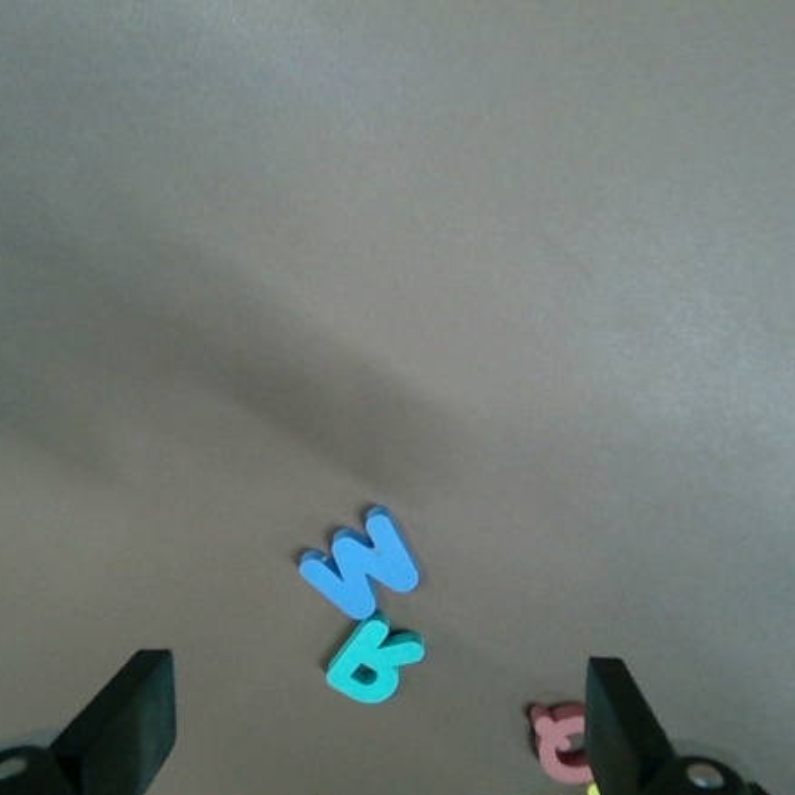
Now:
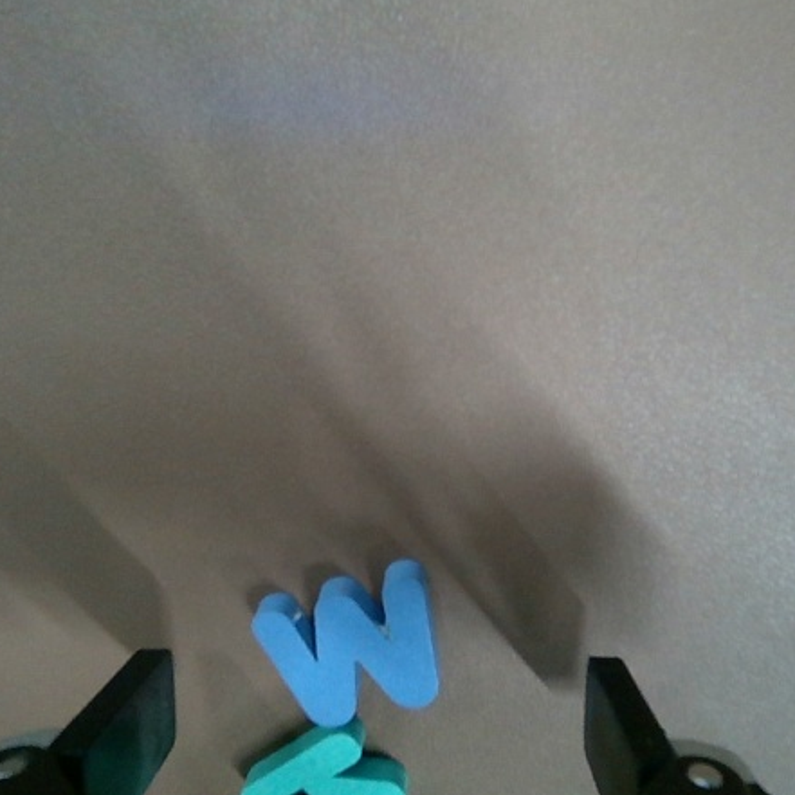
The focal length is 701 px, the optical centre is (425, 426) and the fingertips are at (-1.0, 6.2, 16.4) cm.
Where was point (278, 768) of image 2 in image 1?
[343, 654]
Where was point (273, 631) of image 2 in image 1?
[312, 571]
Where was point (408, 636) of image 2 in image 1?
[390, 550]
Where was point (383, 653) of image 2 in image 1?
[379, 564]
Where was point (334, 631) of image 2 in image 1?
[347, 559]
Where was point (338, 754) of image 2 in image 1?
[374, 634]
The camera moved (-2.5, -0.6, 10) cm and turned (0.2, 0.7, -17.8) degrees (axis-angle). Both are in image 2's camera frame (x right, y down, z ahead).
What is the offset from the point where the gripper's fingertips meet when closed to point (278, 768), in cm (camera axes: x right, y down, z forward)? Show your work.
Same point in image 1: (343, 654)
Lens distortion: small
Corrected for the turn = (343, 654) rotated by (-0.2, -0.7, 17.8) degrees = (268, 620)
Disparity in y = 620 - 768 = -148 px
Pixels from centre = 620 - 426 = 194 px
Depth = (focal length × move down - pixels from centre × move ahead) / disparity = (701 × (-0.6) - 194 × 10) / (-148) = (-420.6 - 1940) / (-148) = -2360.6 / (-148) = 15.9 cm
Right of the camera = (x - centre x) × depth / focal length = (278 - 425) × 15.9 / 701 = -3.3 cm
Down from the camera = (y - centre y) × depth / focal length = (768 - 426) × 15.9 / 701 = 7.8 cm
From the fingertips = (right, down, depth) - fingertips = (-3.3, 7.8, 15.9) - (-1.0, 6.2, 16.4) = (-2.3, 1.6, -0.5) cm
Between the fingers? maybe
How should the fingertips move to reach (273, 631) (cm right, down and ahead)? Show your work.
Same point in image 1: (312, 571)
Lens distortion: small
Corrected for the turn = (312, 571) rotated by (-0.2, -0.7, 17.8) degrees = (264, 531)
Disparity in y = 531 - 631 = -100 px
Pixels from centre = 531 - 426 = 105 px
Depth = (focal length × move down - pixels from centre × move ahead) / disparity = (701 × (-0.6) - 105 × 10) / (-100) = (-420.6 - 1050) / (-100) = -1470.6 / (-100) = 14.7 cm
Right of the camera = (x - centre x) × depth / focal length = (273 - 425) × 14.7 / 701 = -3.2 cm
Down from the camera = (y - centre y) × depth / focal length = (631 - 426) × 14.7 / 701 = 4.3 cm
From the fingertips = (right, down, depth) - fingertips = (-3.2, 4.3, 14.7) - (-1.0, 6.2, 16.4) = (-2.2, -1.9, -1.7) cm
Between the fingers? no
